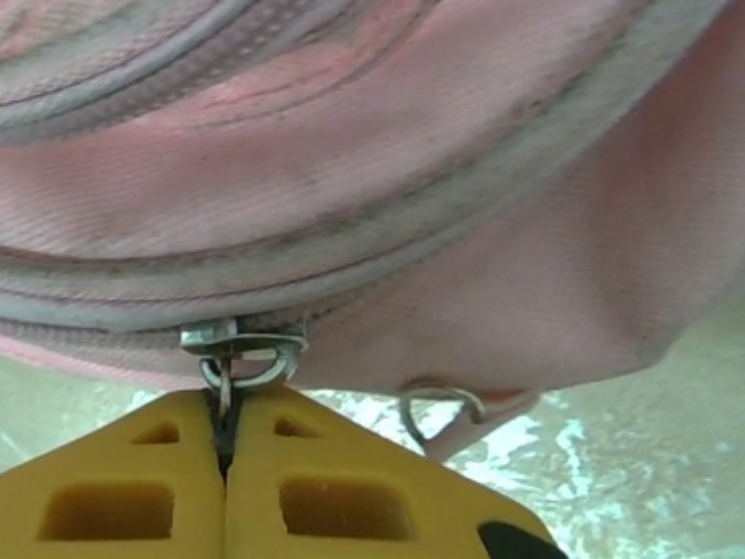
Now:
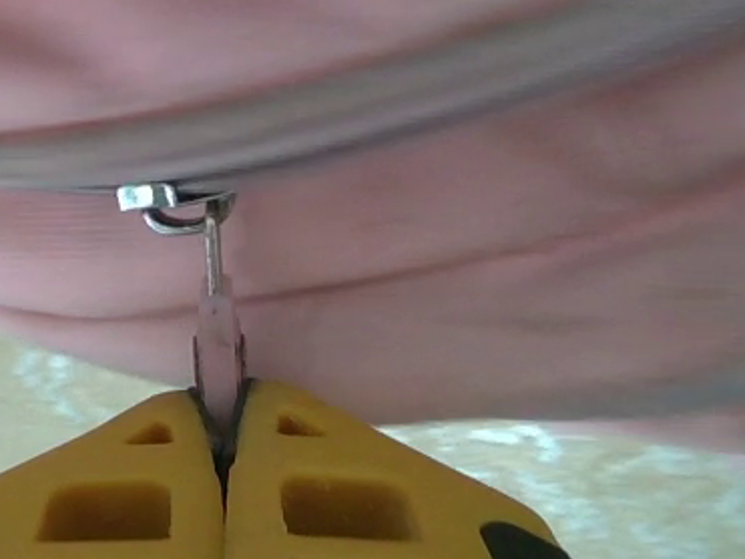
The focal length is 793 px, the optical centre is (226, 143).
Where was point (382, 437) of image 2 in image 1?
on the gripper
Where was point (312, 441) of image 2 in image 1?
on the gripper
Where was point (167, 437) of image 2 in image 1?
on the gripper
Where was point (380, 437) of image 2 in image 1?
on the gripper
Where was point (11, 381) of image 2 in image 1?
out of view
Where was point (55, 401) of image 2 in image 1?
out of view
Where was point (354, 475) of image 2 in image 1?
on the gripper
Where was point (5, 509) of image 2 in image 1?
on the gripper
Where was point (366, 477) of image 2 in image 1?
on the gripper
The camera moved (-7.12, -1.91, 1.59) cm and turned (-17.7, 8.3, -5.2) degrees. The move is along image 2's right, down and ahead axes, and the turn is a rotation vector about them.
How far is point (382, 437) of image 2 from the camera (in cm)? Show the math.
Match in image 1: it moves with the camera, so can't triangulate
Depth ≈ 7.8 cm
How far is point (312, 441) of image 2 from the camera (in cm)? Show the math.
Match in image 1: it moves with the camera, so can't triangulate
Depth ≈ 7.8 cm
